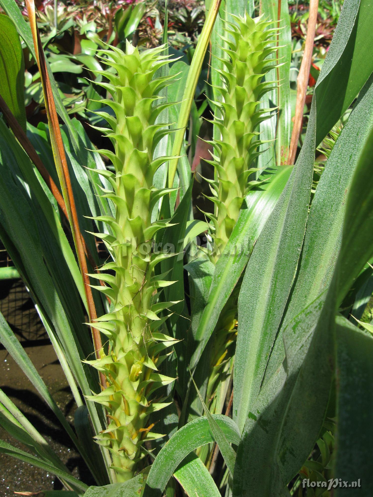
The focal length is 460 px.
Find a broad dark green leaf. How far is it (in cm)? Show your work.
Pixel: (270, 281)
Edge pixels: (238, 426), (312, 112)
Size in pixels = sqrt((312 - 238)^2 + (426 - 112)^2) = 323 px
Real size: about 30.6 cm
Distance = focal length * real size / size in pixels = 460 * 30.6 / 323 = 43.6 cm
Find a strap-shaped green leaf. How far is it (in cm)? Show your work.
Pixel: (237, 254)
Edge pixels: (191, 368), (284, 167)
Size in pixels = sqrt((284 - 191)^2 + (368 - 167)^2) = 221 px
Real size: about 23.3 cm
Distance = focal length * real size / size in pixels = 460 * 23.3 / 221 = 48.5 cm
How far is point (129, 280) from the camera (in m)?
0.360
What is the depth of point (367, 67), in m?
0.415
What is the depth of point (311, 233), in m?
0.398
